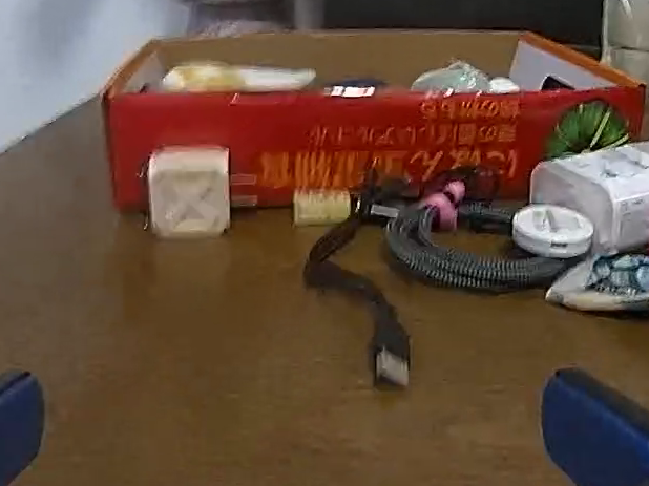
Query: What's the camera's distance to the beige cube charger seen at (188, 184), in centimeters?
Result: about 40.8 centimeters
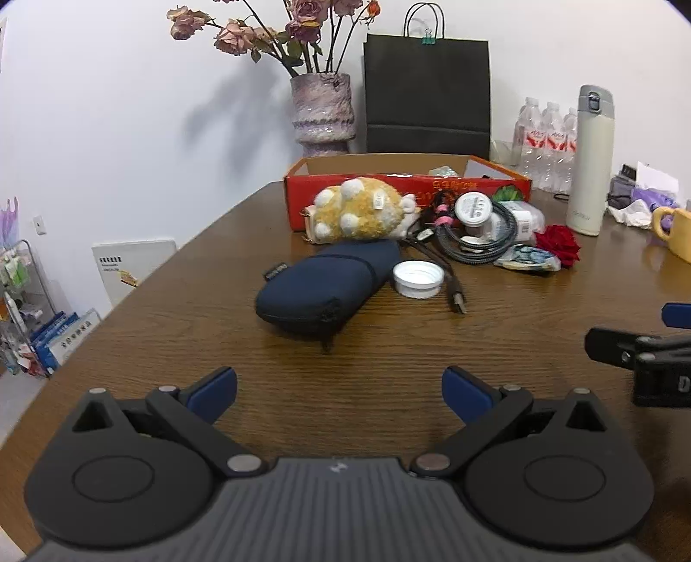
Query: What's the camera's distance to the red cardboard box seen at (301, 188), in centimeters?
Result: about 35.7 centimeters
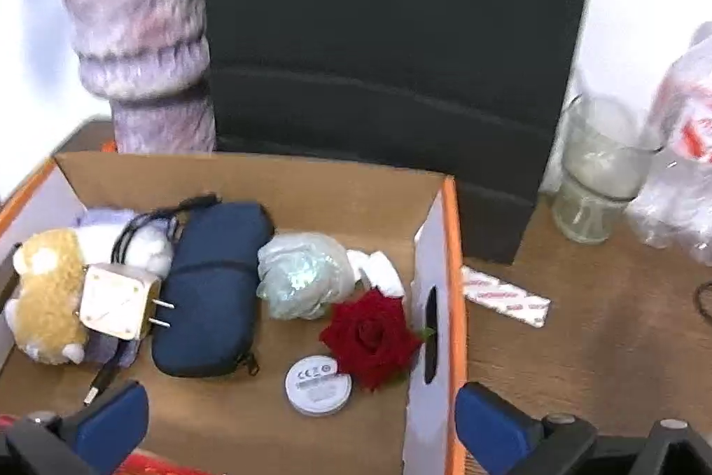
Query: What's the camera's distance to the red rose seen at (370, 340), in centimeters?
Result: about 30.9 centimeters
